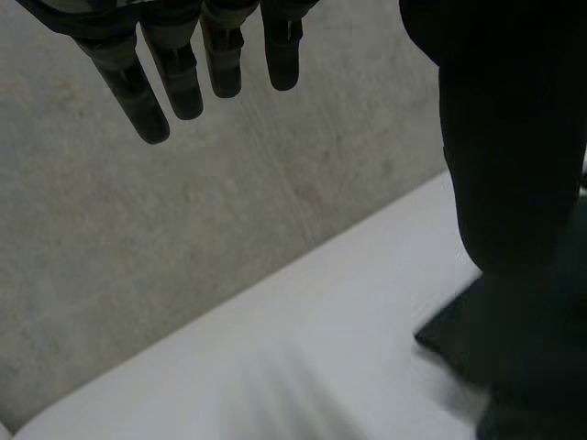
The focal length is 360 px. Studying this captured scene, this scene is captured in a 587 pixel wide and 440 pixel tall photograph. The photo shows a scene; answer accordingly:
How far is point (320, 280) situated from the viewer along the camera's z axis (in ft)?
1.84

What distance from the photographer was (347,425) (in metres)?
0.30

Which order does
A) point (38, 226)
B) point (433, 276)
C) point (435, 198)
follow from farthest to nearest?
point (435, 198), point (38, 226), point (433, 276)

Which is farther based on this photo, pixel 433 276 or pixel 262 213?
pixel 262 213

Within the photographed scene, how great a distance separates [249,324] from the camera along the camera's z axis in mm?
530

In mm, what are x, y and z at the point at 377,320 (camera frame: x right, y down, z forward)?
(94, 111, 408)

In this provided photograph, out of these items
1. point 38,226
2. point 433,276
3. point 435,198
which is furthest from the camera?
point 435,198

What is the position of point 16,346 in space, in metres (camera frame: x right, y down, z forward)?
(-0.423, 0.188, 0.544)

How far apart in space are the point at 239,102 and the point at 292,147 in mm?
121

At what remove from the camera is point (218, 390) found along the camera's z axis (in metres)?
0.42

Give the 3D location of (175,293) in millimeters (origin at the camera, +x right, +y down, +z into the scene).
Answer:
(-204, 122, 617)

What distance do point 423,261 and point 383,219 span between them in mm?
211

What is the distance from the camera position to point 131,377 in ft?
1.77

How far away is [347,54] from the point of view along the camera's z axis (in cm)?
67.9

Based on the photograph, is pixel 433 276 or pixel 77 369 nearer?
pixel 433 276

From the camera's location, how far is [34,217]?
21.02 inches

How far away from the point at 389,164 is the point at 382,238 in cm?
20.3

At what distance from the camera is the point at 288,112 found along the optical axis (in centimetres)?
65.3

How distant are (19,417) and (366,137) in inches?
29.69

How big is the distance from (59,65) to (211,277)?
0.40 m

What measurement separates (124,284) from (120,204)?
0.13 m

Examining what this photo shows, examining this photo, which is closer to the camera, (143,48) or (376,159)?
(143,48)

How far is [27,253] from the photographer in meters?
0.54
